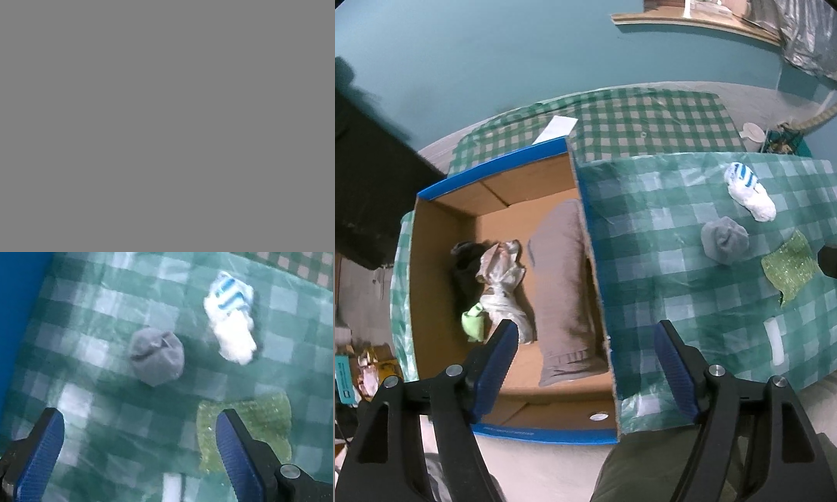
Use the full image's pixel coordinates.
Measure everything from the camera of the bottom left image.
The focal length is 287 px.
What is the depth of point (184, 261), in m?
0.333
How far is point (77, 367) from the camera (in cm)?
32.3
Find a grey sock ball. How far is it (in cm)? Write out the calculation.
Position in the image: (157, 356)
Edges: (147, 327), (165, 383)
Apparent span = √((165 - 147)² + (383 - 327)²) = 59 px
True span ≈ 5.9 cm
Distance = focal length · true span / apparent span = 287 · 5.9 / 59 = 28.7 cm
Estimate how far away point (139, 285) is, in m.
0.333
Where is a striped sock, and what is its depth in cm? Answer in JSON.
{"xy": [233, 323], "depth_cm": 27.3}
